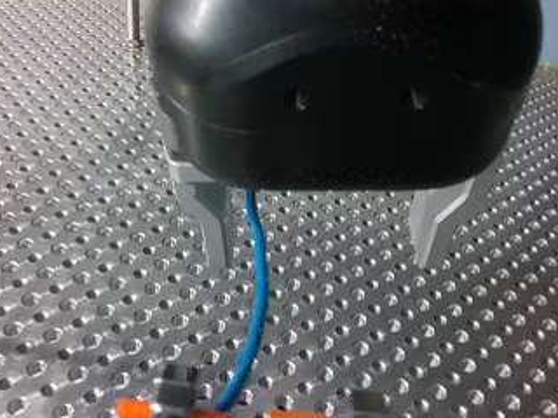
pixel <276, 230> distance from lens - 0.36 metres
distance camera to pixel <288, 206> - 0.38 metres
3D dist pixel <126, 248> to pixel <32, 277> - 0.05 metres
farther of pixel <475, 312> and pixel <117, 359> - pixel <475, 312>
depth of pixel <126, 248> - 0.32 metres
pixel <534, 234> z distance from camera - 0.40 metres
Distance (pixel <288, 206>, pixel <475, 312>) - 0.14 metres
